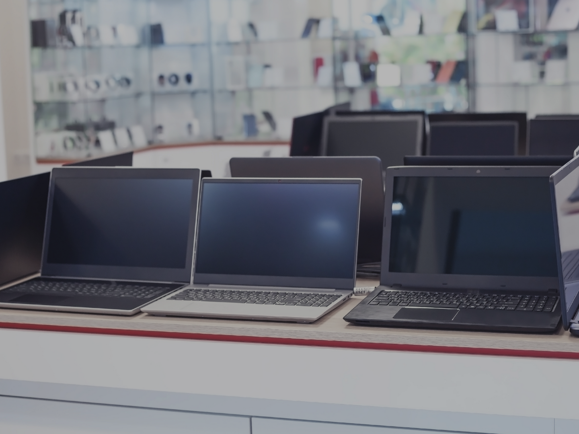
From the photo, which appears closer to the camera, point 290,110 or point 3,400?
point 3,400

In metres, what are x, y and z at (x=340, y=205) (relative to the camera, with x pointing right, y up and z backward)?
(0.13, 0.03, -2.14)

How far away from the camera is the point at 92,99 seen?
6206 millimetres

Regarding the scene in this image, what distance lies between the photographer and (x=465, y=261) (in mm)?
2041

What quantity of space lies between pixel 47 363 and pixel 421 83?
4.80 metres

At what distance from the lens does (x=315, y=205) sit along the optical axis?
7.12 feet

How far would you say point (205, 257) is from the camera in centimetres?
224

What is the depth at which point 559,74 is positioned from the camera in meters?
6.14

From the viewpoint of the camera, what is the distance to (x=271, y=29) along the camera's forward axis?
22.4 ft

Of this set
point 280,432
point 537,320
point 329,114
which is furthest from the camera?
point 329,114

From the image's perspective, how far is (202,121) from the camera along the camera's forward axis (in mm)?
7023

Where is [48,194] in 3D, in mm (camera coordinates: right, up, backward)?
(-704, 66, -2438)

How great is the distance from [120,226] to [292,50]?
4.69 metres

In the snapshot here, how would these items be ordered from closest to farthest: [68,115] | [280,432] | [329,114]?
1. [280,432]
2. [329,114]
3. [68,115]

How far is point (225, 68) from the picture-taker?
6883mm

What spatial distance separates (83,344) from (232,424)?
437mm

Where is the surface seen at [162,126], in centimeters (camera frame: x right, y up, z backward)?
(-104, 74, -682)

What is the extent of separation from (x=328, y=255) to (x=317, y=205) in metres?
0.13

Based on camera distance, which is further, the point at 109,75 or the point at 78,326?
the point at 109,75

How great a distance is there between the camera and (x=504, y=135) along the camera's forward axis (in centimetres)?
347

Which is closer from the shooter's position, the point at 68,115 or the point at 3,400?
the point at 3,400

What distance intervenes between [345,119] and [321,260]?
1.44 m

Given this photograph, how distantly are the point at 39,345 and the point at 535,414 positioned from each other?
1.21 m
